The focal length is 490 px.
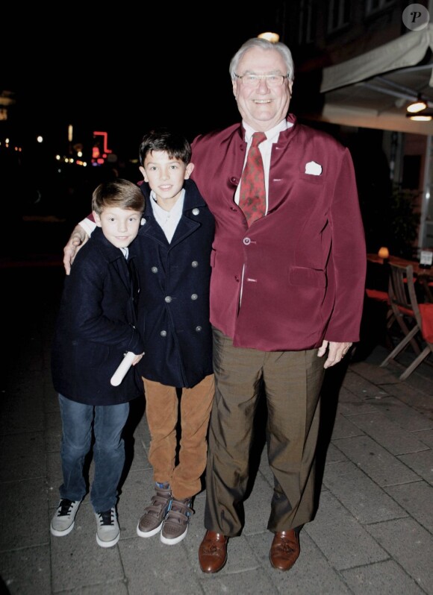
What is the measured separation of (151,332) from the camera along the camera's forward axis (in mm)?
2461

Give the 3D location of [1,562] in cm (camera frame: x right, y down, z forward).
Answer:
(-106, 131, 241)

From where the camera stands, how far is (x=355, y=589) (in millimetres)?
2312

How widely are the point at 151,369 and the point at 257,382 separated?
1.77ft

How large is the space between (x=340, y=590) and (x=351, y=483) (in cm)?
99

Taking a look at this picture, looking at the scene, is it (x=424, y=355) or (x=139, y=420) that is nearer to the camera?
(x=139, y=420)

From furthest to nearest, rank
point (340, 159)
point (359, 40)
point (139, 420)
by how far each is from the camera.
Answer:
1. point (359, 40)
2. point (139, 420)
3. point (340, 159)

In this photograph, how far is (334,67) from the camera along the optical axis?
16.8ft

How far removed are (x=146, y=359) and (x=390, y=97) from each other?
16.4 ft

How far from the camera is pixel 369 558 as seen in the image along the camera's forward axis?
8.26ft

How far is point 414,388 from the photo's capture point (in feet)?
15.8

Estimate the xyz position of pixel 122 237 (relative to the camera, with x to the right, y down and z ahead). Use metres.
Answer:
(-0.45, -0.29, 2.33)

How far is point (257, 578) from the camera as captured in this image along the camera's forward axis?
237 centimetres

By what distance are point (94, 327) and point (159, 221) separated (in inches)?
24.2

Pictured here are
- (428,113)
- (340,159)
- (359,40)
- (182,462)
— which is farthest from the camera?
(359,40)

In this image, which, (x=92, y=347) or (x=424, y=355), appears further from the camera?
(x=424, y=355)

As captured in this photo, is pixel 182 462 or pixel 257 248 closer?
pixel 257 248

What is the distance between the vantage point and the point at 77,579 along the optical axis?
2.32 m

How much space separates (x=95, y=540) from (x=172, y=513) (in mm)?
416

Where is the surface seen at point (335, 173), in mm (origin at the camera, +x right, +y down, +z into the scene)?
(527, -550, 2172)

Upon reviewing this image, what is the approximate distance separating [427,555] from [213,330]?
63.7 inches

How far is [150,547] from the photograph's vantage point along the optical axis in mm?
2545

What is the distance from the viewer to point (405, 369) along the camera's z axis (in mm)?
5266
